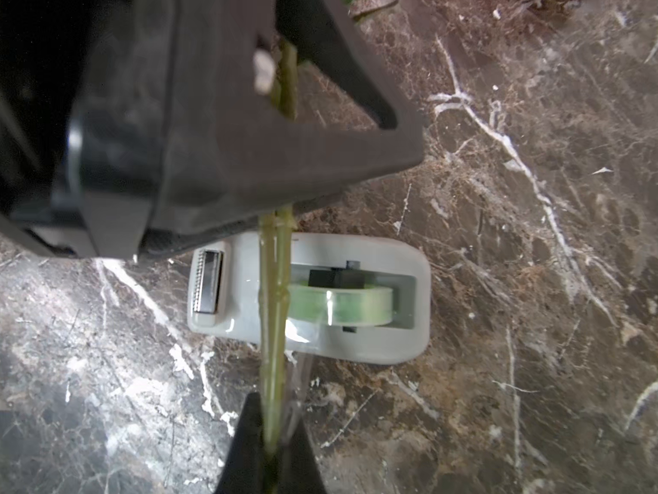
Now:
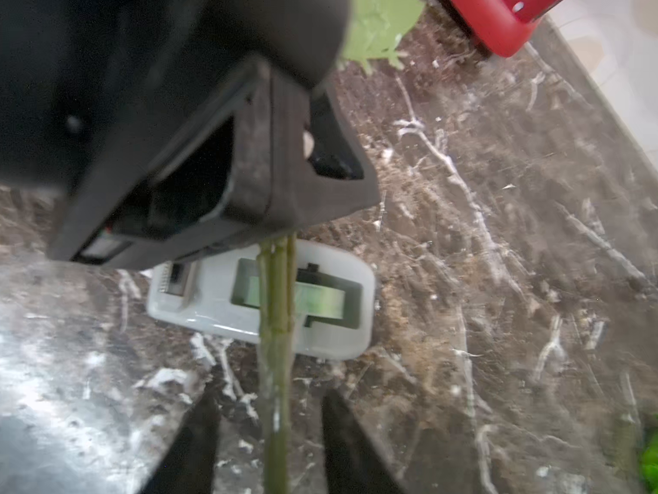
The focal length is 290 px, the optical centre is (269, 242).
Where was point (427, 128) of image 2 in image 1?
[477, 102]
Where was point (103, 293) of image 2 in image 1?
[84, 300]
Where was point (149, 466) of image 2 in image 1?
[123, 473]
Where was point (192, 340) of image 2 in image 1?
[171, 351]
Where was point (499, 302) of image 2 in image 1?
[571, 325]
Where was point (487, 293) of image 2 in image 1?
[553, 313]
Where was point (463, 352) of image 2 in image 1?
[509, 385]
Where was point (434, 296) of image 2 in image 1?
[471, 314]
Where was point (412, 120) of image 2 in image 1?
[455, 93]
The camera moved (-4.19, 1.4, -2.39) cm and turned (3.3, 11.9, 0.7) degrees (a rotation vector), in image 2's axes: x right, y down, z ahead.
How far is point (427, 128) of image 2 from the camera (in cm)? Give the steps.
In image 1: (477, 102)
Lens distortion: small, but non-square pixels can throw off triangulation
Estimated depth ≈ 26.4 cm
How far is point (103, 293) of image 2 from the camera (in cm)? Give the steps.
In image 1: (84, 300)
Lens distortion: small
Corrected for the turn = (84, 300) rotated by (-3.3, -11.9, -0.7) degrees = (-18, 333)
Shift in x = -18 − 103 = -121 px
Pixels from centre = -18 − 269 = -287 px
Depth = (focal length × move right − pixels from centre × move ahead) / shift = (290 × (-4.19) − (-287) × (-2.39)) / (-121) = (-1215.1 − 685.93) / (-121) = -1901.03 / (-121) = 15.7 cm
